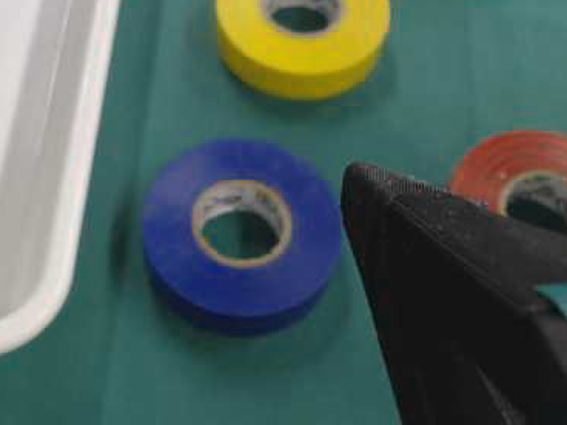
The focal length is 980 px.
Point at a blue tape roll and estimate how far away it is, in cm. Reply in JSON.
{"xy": [258, 294], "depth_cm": 34.8}
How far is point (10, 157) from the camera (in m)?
0.399
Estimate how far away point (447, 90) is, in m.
0.421
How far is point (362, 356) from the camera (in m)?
0.355
